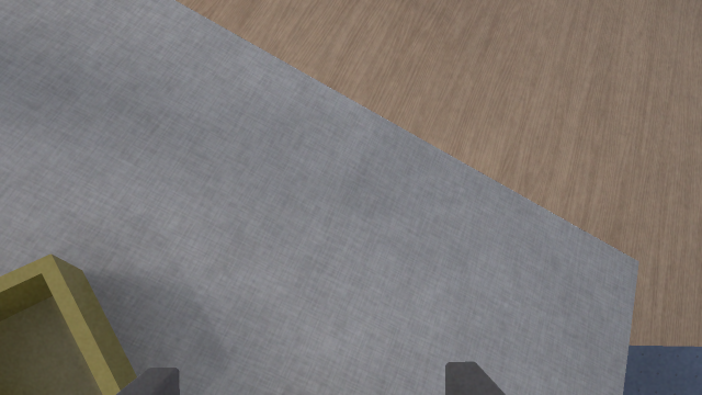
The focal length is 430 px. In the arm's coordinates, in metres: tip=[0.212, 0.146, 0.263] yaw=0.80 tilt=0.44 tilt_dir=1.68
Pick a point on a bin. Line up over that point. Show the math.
Bin: at (47, 338)
Spot straight below the gripper: (256, 361)
Error right in the image ≈ -0.123 m
Error up in the image ≈ 0.016 m
Image right, in the arm's axes = (cos(yaw), sin(yaw)) = (cos(0.80), sin(0.80)) = (0.697, 0.717)
Image up, in the arm's axes = (-sin(yaw), cos(yaw)) = (-0.717, 0.697)
Move = error right × image right + error up × image up = -0.123 × (0.697, 0.717) + 0.016 × (-0.717, 0.697) = (-0.097, -0.077) m
Goal = tip + move = (0.212, 0.146) + (-0.097, -0.077) = (0.115, 0.069) m
Distance to move = √((-0.097)² + (-0.077)²) = 0.124 m
Lined up to begin with (within 0.02 m)? 0.124 ≥ 0.02, so no
